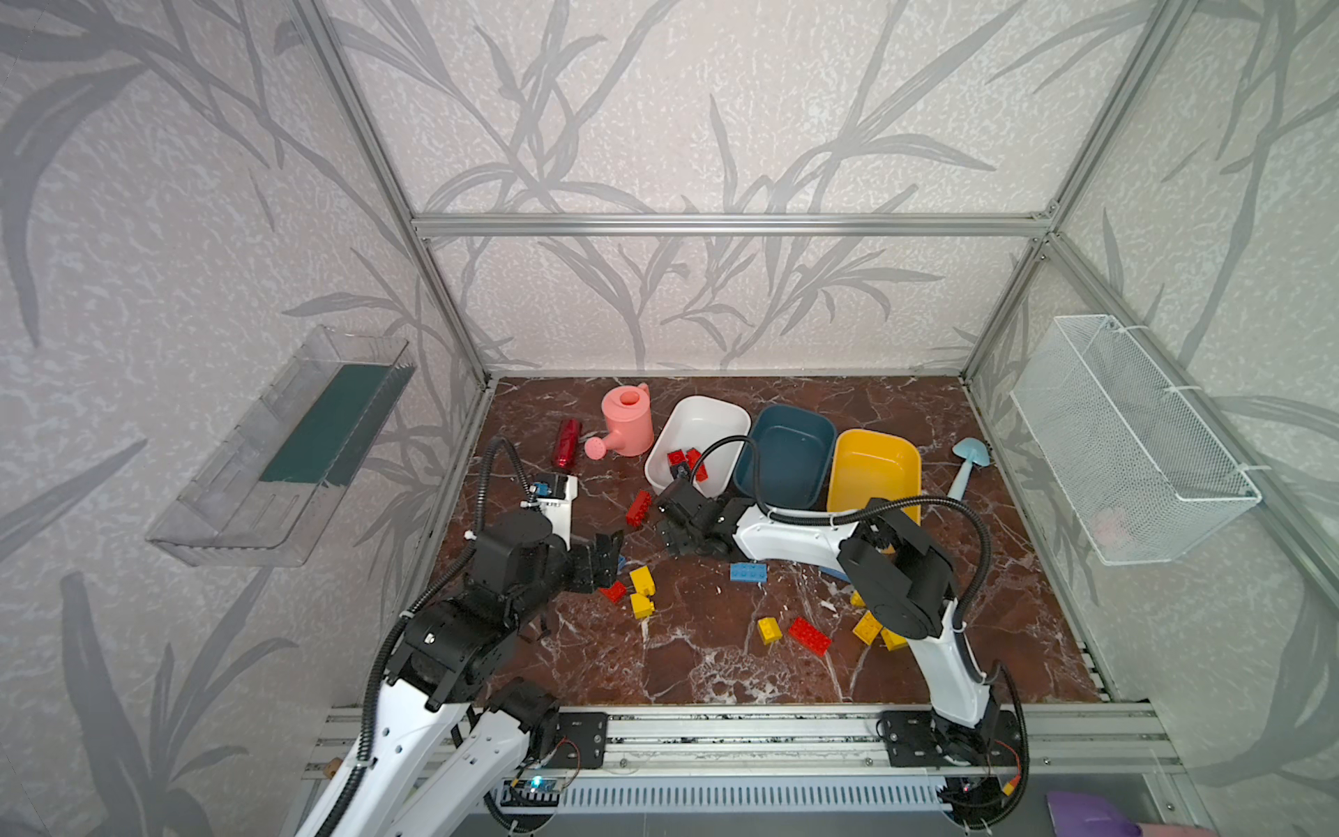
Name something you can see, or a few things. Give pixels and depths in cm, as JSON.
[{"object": "red lego", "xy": [635, 516], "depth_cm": 96.5}, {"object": "red lego", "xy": [804, 632], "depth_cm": 83.2}, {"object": "yellow lego", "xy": [644, 583], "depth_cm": 87.6}, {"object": "yellow lego", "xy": [770, 632], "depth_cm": 82.9}, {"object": "purple object", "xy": [1081, 814], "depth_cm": 68.4}, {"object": "yellow lego", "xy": [643, 608], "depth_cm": 86.0}]
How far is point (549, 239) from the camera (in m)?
1.00
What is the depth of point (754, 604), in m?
0.88
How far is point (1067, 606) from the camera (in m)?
0.92
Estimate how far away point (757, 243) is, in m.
1.02
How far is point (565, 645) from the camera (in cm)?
84.0
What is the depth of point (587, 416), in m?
1.16
